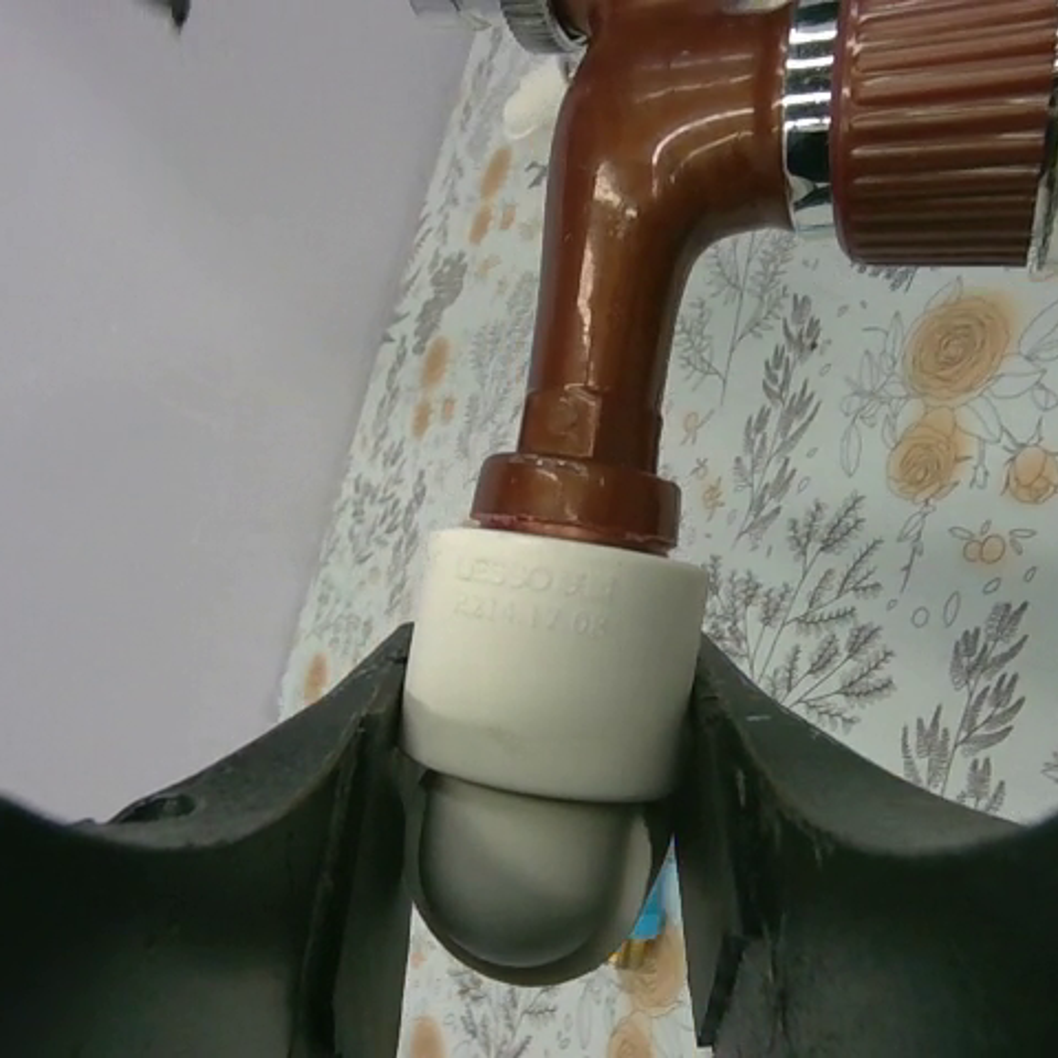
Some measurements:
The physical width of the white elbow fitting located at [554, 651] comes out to 33 millimetres.
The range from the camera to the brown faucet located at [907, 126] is 92 millimetres.
